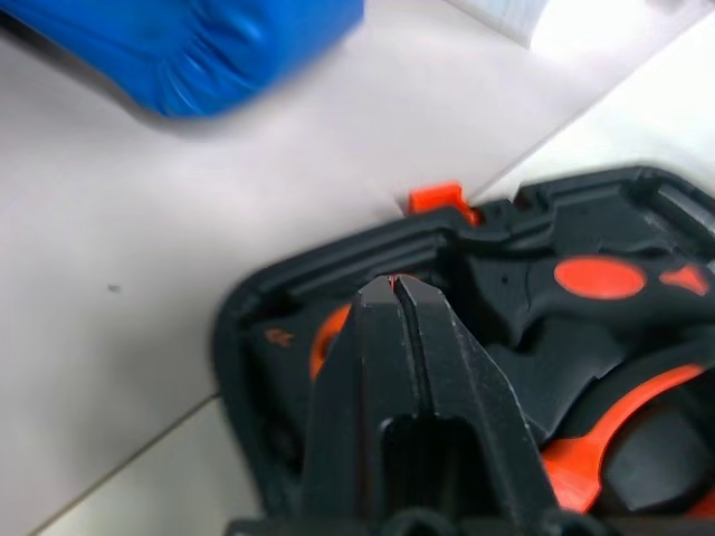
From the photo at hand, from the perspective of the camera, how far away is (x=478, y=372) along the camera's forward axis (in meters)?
0.06

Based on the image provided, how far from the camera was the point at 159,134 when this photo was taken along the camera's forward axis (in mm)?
189

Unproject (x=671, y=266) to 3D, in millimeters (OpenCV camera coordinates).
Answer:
(118, -2, 163)

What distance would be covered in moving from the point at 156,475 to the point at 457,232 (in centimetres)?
11.9

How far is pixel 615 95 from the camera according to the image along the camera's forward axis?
0.27 metres

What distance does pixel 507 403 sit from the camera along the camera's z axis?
0.200 feet

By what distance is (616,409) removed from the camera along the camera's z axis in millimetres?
126

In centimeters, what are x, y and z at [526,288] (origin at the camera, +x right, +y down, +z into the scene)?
(5.7, 0.6, 14.6)

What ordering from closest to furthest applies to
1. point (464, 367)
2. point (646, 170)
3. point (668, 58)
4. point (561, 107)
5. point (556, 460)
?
point (464, 367), point (556, 460), point (646, 170), point (561, 107), point (668, 58)

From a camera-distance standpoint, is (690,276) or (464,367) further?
(690,276)

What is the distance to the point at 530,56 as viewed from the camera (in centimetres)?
27.9

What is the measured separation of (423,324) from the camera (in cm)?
7.0

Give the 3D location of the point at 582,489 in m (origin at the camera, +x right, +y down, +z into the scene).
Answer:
(0.058, 0.056, 0.112)

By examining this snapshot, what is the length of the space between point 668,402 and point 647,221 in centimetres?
8.2

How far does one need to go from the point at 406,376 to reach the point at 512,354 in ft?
0.28

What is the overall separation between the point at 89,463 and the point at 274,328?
0.195 feet

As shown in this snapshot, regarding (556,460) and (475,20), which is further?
(475,20)

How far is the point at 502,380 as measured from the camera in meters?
0.06

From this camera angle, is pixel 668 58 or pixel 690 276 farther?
pixel 668 58

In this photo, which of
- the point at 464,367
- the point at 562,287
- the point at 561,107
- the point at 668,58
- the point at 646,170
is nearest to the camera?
the point at 464,367

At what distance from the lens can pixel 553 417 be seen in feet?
0.41

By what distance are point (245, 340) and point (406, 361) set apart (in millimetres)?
72

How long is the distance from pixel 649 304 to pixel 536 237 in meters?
0.04
